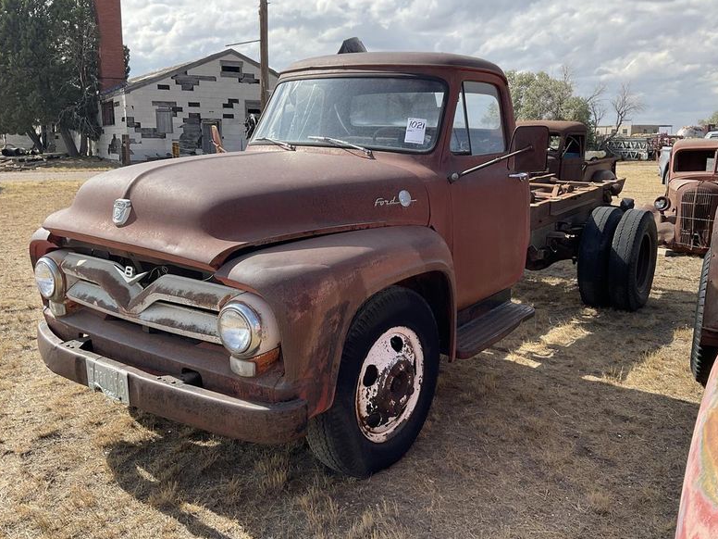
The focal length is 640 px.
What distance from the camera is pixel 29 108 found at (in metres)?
32.9

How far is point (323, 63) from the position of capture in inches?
159

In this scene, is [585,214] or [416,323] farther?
[585,214]

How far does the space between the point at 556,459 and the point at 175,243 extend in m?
2.25

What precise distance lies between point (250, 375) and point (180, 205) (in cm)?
81

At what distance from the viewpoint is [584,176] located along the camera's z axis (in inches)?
463

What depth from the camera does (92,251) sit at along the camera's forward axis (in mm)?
3271

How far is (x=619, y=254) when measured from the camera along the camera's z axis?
588cm

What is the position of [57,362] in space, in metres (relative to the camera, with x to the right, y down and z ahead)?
(-1.46, 0.45, 3.13)

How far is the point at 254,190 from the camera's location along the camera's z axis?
2.86 m

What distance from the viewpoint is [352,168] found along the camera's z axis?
11.1ft

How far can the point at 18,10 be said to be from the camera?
33721 mm

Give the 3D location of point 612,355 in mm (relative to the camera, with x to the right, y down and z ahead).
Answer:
(1990, 670, 5037)

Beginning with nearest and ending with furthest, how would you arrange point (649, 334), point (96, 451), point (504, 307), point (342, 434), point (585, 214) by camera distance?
1. point (342, 434)
2. point (96, 451)
3. point (504, 307)
4. point (649, 334)
5. point (585, 214)

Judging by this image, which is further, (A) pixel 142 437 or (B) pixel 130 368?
(A) pixel 142 437

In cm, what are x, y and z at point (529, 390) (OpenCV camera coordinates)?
(115, 81, 433)

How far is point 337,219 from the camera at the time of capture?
10.1ft

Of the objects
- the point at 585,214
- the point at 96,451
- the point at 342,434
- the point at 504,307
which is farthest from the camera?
the point at 585,214

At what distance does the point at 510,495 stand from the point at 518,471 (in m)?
0.24

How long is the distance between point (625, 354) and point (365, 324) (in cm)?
305

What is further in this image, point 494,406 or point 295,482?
point 494,406

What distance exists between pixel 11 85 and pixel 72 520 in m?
35.5

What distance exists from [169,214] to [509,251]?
2.40 metres
